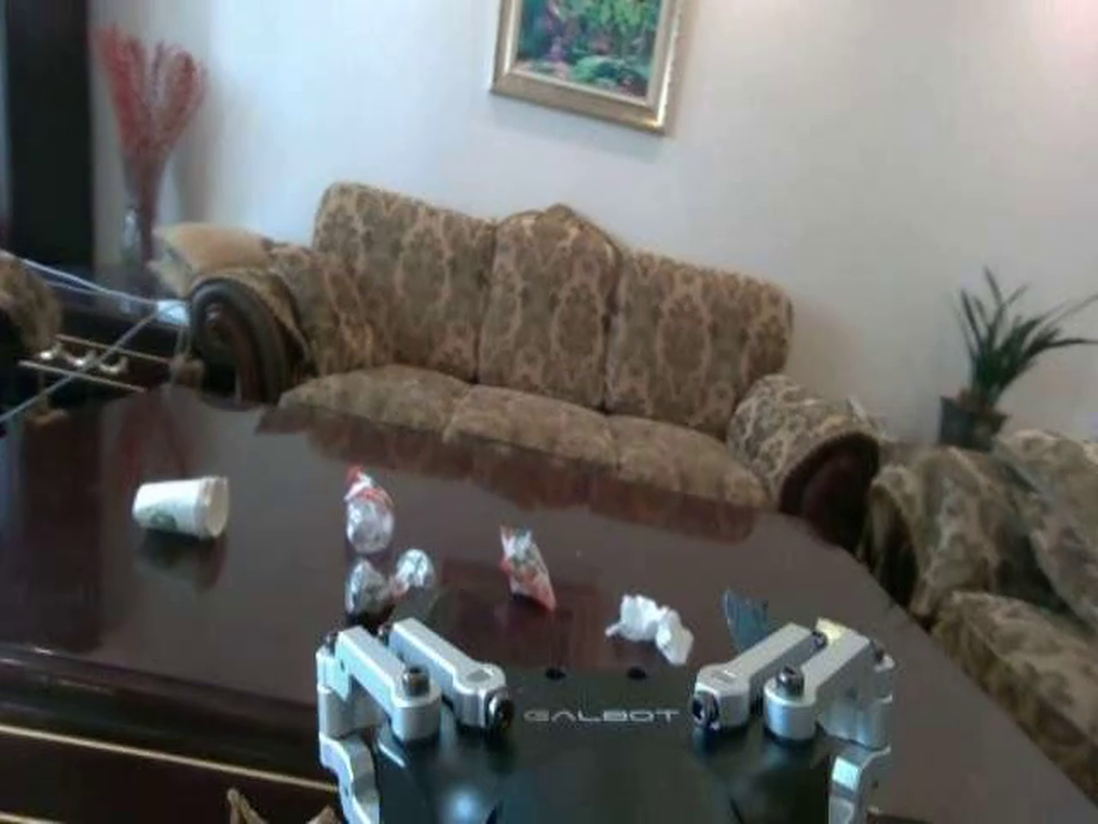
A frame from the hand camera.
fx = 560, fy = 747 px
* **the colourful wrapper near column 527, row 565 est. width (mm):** 63
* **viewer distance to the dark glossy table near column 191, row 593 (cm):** 74.0
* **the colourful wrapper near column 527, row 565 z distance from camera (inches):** 34.6
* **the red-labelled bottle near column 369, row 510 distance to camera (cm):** 92.4
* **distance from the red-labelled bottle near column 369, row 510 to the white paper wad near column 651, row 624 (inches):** 18.7
